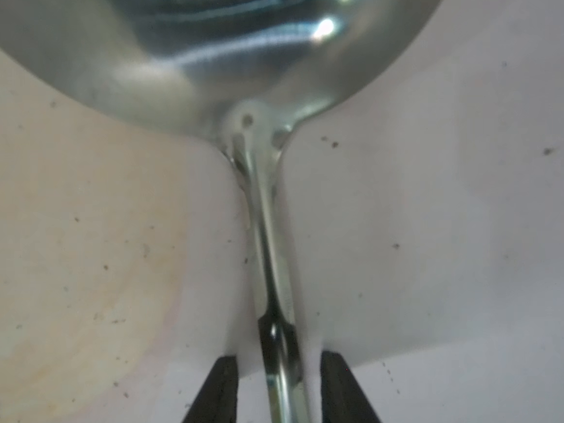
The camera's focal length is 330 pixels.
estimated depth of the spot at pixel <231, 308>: 0.097 m
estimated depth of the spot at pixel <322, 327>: 0.100 m
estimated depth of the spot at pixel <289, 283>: 0.095 m
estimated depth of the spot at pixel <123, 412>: 0.108 m
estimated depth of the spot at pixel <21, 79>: 0.077 m
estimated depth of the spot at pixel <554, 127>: 0.083 m
